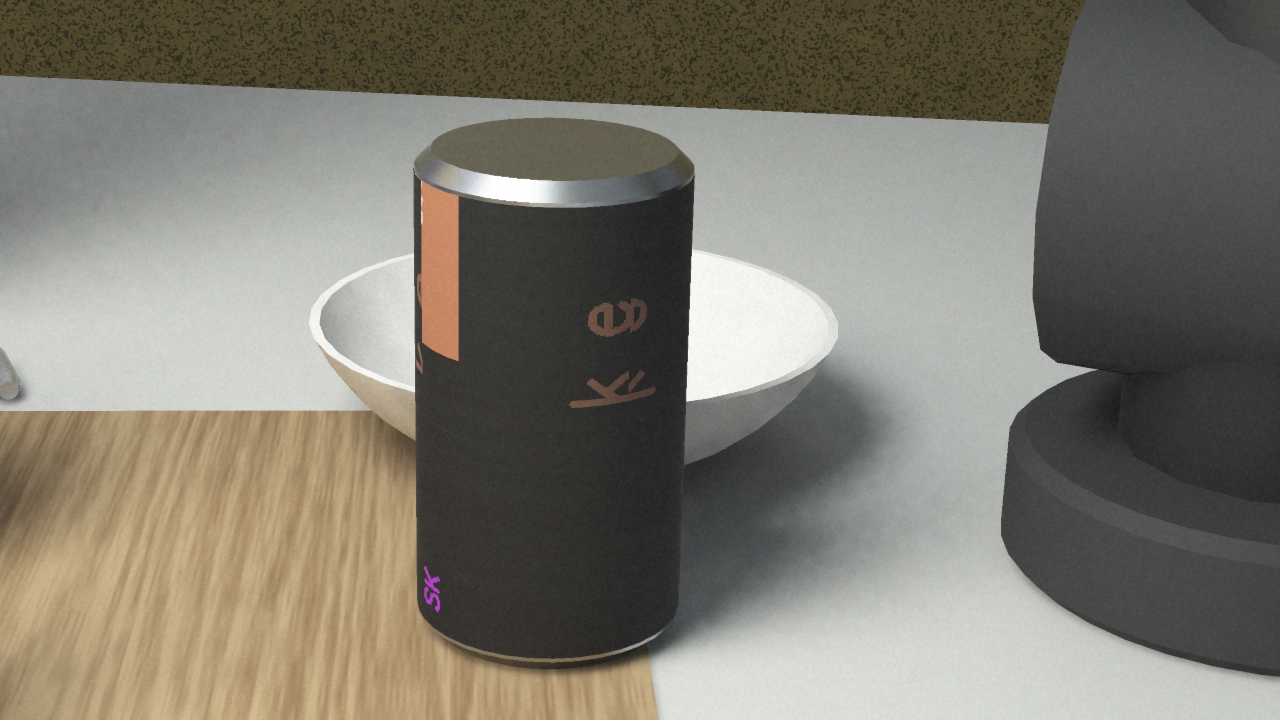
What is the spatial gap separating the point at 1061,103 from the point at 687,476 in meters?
0.171

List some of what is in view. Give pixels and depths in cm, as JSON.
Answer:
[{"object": "can", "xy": [550, 387], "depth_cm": 49.3}]

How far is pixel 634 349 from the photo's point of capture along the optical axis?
0.497 meters

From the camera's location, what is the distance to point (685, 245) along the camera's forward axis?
505 mm

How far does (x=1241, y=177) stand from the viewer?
512mm

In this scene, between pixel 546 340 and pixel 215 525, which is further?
pixel 215 525

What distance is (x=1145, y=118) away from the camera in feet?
1.708

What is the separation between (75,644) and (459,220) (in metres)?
0.146

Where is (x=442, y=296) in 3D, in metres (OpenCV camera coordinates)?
(-0.045, -0.015, 0.497)

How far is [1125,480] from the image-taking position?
55.5 centimetres

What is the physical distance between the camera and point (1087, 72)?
530 mm

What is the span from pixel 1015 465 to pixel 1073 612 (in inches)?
1.69

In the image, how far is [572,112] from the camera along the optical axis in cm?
105.3

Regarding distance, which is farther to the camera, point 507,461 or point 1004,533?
point 1004,533

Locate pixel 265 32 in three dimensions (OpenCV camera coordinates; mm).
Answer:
(-551, -482, 3186)

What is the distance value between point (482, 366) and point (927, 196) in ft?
1.537

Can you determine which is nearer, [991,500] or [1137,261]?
[1137,261]

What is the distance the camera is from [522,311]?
19.19 inches
